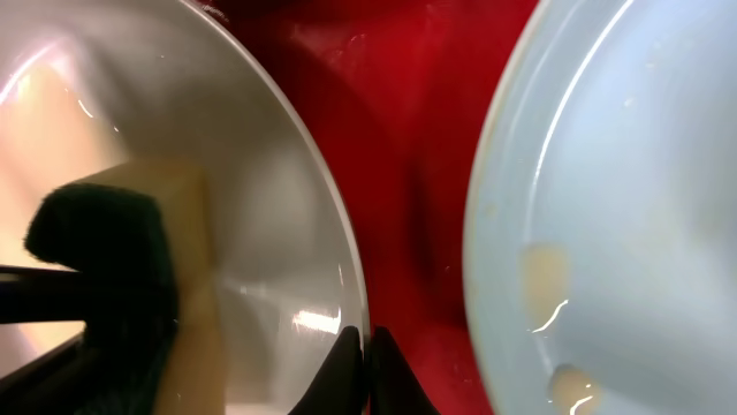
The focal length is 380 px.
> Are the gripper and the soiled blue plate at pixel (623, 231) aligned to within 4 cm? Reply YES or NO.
NO.
